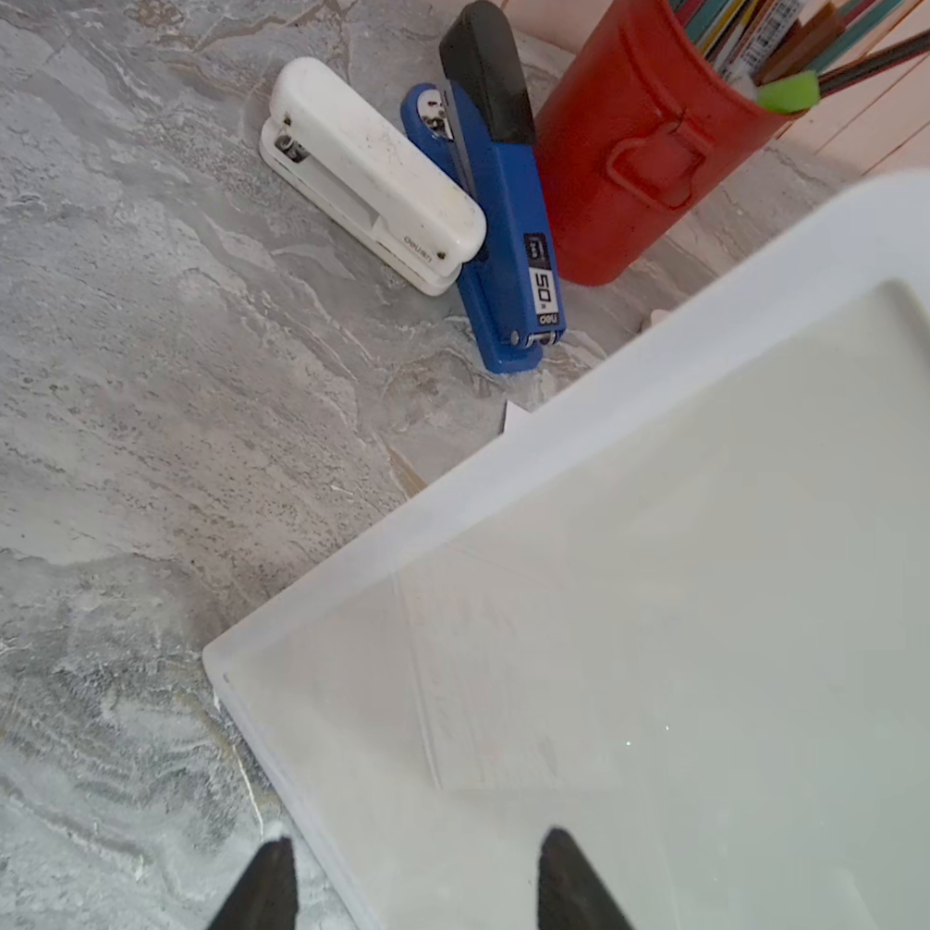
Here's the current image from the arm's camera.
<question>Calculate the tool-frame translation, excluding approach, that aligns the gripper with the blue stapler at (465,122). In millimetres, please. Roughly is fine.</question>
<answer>23 mm to the right / 107 mm up</answer>
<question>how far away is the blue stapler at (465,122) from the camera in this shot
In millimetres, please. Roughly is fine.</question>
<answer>287 mm</answer>
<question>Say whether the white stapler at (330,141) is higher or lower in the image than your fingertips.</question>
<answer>higher</answer>
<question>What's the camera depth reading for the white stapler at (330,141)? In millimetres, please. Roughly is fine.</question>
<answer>257 mm</answer>
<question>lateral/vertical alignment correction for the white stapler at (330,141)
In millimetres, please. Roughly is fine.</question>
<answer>35 mm to the left / 98 mm up</answer>
